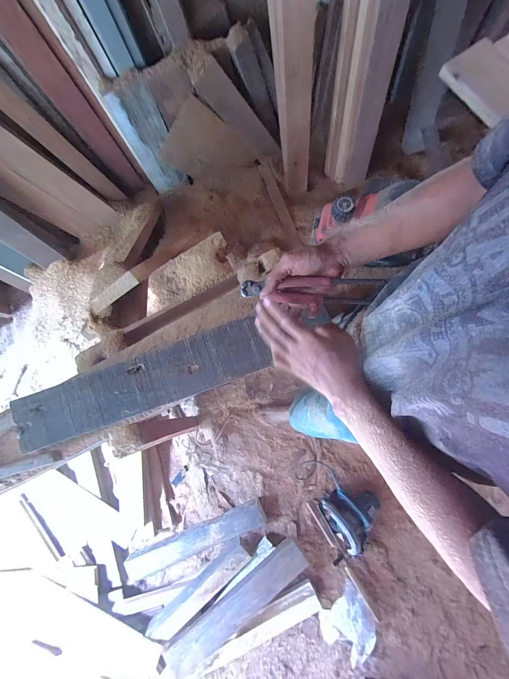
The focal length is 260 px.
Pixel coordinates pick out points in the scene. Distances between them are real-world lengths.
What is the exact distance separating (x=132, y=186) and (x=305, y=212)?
75.3cm

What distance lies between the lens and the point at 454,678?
97.8 centimetres

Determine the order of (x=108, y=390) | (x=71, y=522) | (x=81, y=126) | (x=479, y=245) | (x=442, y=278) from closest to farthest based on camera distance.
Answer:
(x=479, y=245)
(x=442, y=278)
(x=108, y=390)
(x=81, y=126)
(x=71, y=522)

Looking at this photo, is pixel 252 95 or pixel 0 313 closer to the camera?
pixel 252 95

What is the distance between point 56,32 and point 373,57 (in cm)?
88.8

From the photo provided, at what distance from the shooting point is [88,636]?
995 mm

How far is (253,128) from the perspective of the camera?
3.610 feet

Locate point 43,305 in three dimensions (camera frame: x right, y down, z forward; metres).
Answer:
(-0.904, -0.144, 1.127)

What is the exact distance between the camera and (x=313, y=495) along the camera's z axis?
112.4cm

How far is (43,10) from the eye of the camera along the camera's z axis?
657 millimetres

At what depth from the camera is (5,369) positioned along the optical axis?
48.15 inches

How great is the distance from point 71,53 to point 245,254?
0.761m

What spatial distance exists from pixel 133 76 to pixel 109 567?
69.73 inches

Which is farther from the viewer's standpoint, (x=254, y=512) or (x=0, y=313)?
(x=0, y=313)

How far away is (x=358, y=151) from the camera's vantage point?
1106mm

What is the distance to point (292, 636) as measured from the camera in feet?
3.419

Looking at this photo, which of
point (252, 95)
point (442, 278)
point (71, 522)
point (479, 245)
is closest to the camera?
point (479, 245)

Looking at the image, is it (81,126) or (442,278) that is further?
(81,126)

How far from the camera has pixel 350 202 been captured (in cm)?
47.2

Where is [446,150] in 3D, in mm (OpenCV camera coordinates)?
(850, -837, 1161)

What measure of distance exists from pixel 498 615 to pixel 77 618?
58.72 inches

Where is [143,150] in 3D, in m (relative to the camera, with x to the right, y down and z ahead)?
(-0.434, -0.740, 1.028)

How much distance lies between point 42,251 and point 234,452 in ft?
3.659
